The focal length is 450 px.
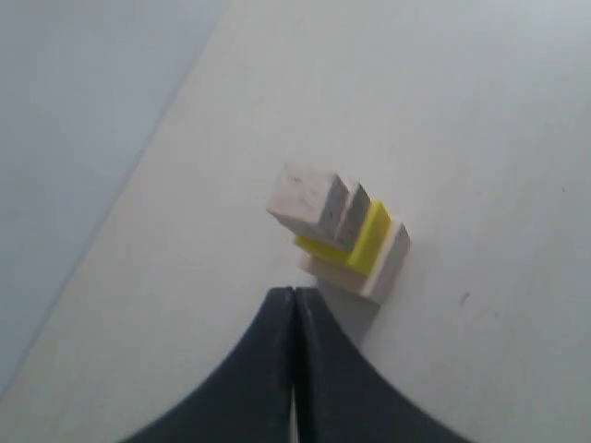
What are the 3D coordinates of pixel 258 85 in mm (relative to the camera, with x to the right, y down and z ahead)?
(-50, -164, 643)

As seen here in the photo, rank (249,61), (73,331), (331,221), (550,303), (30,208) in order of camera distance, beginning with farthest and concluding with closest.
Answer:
(249,61), (73,331), (30,208), (550,303), (331,221)

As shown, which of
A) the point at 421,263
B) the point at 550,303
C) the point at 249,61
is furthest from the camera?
the point at 249,61

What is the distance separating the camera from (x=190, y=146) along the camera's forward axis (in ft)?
2.123

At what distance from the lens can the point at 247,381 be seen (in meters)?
0.074

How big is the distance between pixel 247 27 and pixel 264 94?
0.128 m

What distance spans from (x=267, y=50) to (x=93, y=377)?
49.5 centimetres

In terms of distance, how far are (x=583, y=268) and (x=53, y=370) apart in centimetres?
62.9

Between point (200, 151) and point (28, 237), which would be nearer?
point (28, 237)

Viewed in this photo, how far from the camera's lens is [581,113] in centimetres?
48.4

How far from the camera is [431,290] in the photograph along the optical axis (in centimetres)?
47.4

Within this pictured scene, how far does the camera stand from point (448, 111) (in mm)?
535

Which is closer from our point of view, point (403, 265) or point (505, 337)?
point (505, 337)

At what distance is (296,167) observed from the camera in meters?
0.312

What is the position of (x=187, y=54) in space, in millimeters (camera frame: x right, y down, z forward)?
(-157, -217, 678)

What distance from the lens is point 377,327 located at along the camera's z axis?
1.573ft

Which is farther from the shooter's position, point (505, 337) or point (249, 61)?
point (249, 61)

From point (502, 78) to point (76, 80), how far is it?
49.6 centimetres

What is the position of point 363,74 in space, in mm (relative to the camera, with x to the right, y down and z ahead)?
(90, -165, 591)

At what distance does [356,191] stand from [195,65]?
45.6 centimetres

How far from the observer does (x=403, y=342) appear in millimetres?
466

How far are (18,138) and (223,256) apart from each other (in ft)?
0.862

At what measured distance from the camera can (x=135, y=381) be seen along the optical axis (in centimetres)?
55.2
